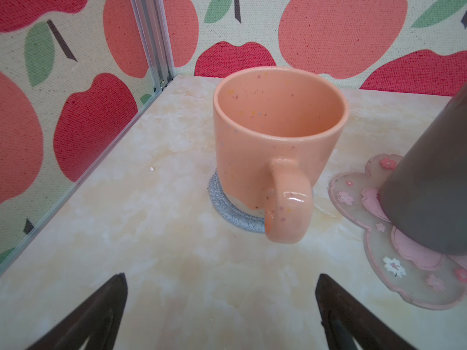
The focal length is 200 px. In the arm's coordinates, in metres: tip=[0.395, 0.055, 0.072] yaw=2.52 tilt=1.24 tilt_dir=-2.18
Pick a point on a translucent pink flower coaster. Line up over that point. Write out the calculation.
Translucent pink flower coaster: at (433, 278)
Going straight down, the gripper lands at: (223, 311)
Gap right in the picture ≈ 0.160 m
Gap up in the picture ≈ 0.017 m
Picture right, in the arm's axes = (cos(yaw), sin(yaw)) = (cos(2.52), sin(2.52)) = (-0.813, 0.582)
Picture up, in the arm's axes = (-sin(yaw), cos(yaw)) = (-0.582, -0.813)
Move = gap right × picture right + gap up × picture up = 0.160 × (-0.813, 0.582) + 0.017 × (-0.582, -0.813) = (-0.140, 0.079) m
New position = tip + move = (0.395, 0.055) + (-0.140, 0.079) = (0.255, 0.134) m
Distance to move = √((-0.140)² + 0.079²) = 0.161 m
Lined up before moving (within 0.02 m)? 0.161 ≥ 0.02, so no
